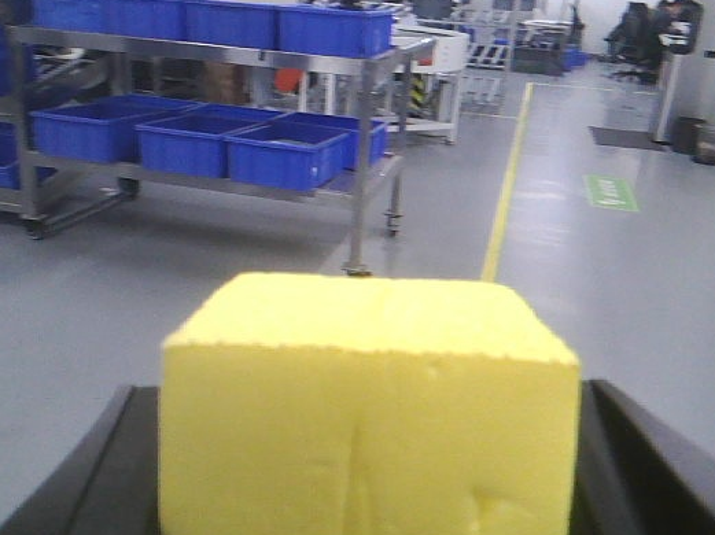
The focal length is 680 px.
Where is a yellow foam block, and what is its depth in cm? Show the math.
Location: (369, 445)
Endpoints: (159, 434), (577, 434)
Apparent size = 577 − 159 = 418 px
Actual size ≈ 4.9 cm
Distance from the camera = focal length × actual size ÷ apparent size = 680 × 4.9 ÷ 418 = 8.0 cm
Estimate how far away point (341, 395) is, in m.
0.076
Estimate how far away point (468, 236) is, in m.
2.962
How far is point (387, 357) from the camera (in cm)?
7.6
